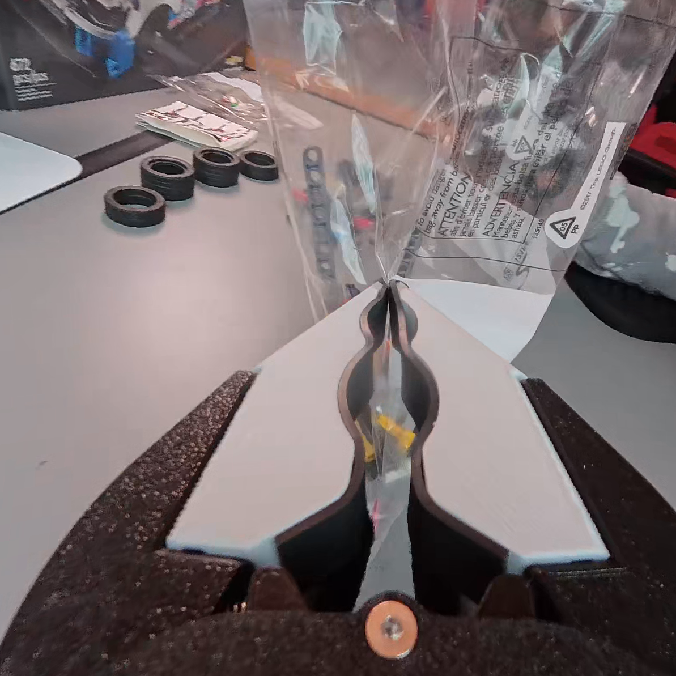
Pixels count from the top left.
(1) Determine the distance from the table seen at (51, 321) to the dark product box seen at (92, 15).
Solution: Around 38.6 centimeters, point to point.
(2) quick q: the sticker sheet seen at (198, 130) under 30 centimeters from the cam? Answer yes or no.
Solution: no
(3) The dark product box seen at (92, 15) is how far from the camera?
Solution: 49.4 centimeters from the camera.
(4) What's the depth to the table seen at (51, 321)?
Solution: Approximately 29.0 centimeters.
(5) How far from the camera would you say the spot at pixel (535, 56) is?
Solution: Depth: 12.6 centimeters.
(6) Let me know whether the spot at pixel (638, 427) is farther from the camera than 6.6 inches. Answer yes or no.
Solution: yes
